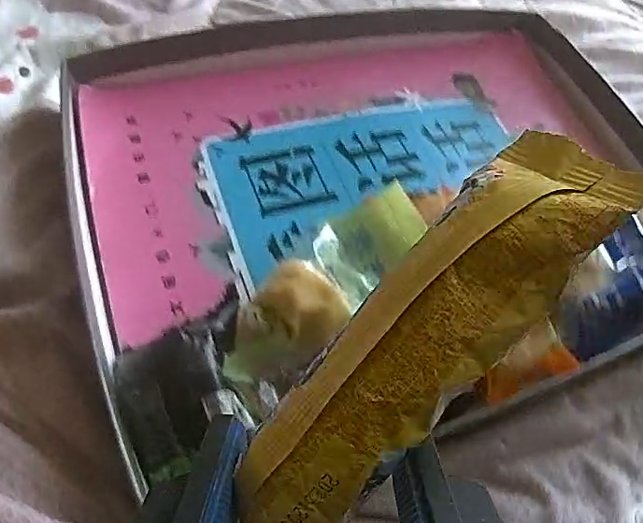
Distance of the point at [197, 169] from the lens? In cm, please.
26.7 centimetres
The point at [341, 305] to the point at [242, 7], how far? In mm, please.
260 millimetres
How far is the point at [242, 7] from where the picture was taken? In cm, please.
36.8 centimetres
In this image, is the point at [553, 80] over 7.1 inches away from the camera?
yes
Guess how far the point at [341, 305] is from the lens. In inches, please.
7.9 inches
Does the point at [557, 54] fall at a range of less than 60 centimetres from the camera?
yes
